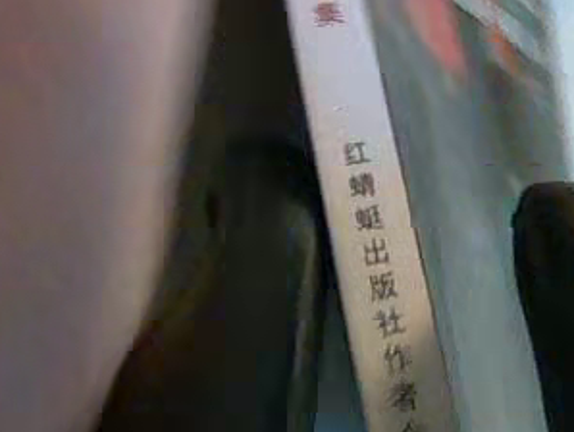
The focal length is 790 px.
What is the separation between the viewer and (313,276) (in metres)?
0.083

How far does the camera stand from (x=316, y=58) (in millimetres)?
86

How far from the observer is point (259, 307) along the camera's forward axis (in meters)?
0.076

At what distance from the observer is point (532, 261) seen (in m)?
0.087

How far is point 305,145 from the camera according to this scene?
3.88 inches

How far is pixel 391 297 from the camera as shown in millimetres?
79

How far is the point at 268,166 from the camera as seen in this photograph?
0.312 ft

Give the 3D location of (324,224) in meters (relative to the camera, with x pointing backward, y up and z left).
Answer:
(-0.091, -0.001, -0.004)

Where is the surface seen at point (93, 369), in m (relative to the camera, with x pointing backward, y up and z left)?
(-0.077, -0.014, 0.018)

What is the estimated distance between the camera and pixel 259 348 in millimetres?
72

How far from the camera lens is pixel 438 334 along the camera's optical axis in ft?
0.259

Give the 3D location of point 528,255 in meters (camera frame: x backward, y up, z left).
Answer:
(-0.089, -0.005, -0.028)
